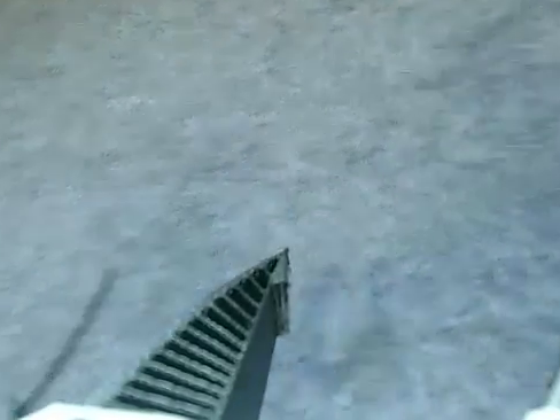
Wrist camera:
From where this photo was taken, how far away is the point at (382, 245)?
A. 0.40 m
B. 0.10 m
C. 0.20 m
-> C. 0.20 m
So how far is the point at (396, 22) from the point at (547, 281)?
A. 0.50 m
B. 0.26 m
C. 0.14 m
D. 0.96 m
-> C. 0.14 m
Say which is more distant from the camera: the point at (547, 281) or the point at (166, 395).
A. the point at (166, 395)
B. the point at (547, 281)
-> B. the point at (547, 281)
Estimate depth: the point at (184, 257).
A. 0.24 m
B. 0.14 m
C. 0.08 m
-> A. 0.24 m
